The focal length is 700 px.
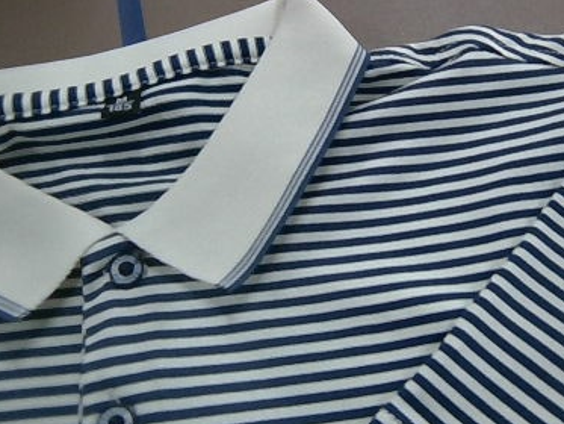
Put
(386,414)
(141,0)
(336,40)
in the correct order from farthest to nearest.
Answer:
(141,0), (336,40), (386,414)

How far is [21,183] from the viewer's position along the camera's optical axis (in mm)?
261

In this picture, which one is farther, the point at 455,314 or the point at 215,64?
the point at 215,64

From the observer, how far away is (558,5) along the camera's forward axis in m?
0.27

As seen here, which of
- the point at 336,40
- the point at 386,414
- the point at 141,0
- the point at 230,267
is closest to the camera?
the point at 386,414

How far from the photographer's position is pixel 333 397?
0.720ft

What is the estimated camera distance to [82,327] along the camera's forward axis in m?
0.24

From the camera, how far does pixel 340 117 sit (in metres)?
0.25

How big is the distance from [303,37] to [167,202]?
0.262 ft

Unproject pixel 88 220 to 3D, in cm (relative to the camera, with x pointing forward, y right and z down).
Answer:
(25.4, -6.7, 0.3)

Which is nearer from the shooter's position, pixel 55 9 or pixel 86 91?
pixel 86 91

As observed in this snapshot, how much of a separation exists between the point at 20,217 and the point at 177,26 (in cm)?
10.1

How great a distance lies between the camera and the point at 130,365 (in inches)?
9.01

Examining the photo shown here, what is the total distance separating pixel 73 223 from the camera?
0.833ft

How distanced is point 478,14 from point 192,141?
0.416 ft

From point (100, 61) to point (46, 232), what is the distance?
0.07 m

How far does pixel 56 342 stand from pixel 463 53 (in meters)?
0.17

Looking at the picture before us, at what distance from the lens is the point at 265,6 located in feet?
0.92

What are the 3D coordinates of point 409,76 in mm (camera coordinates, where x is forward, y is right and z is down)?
(263, 49, -52)

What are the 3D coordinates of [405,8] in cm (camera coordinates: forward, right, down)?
(28.3, 5.1, -8.5)

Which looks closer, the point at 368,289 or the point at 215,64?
the point at 368,289

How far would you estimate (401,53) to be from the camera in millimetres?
266

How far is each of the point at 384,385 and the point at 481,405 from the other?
30mm
